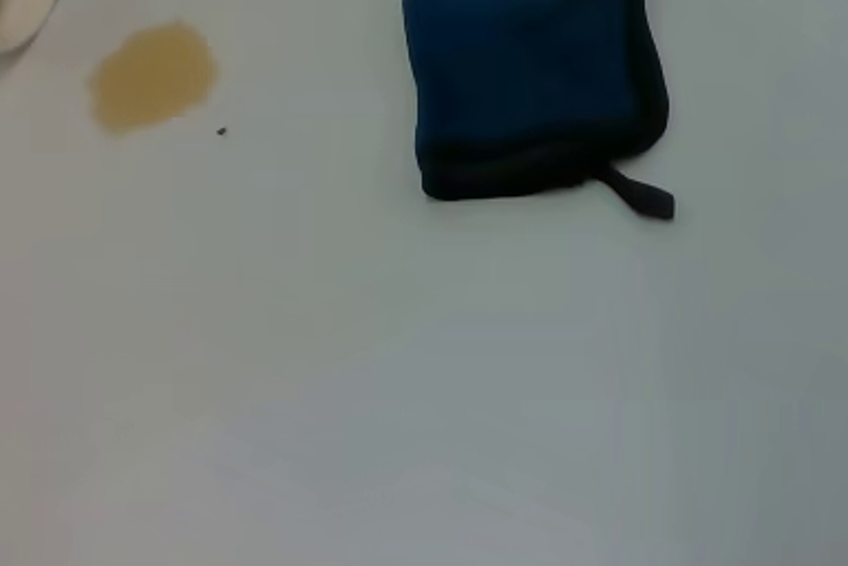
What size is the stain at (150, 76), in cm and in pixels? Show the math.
Actual size ≈ 5.5 cm
Edge pixels: (94, 95), (214, 55)
Size in the image = √((214 − 94)² + (95 − 55)²) = 126 px
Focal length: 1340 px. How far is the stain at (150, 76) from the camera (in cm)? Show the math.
Distance = focal length × actual size ÷ size in the image = 1340 × 5.5 ÷ 126 = 58.5 cm
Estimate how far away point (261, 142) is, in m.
0.583
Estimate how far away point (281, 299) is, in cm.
53.8
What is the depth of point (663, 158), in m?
0.565
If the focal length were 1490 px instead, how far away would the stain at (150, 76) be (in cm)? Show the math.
Distance = focal length × actual size ÷ size in the image = 1490 × 5.5 ÷ 126 = 65.0 cm
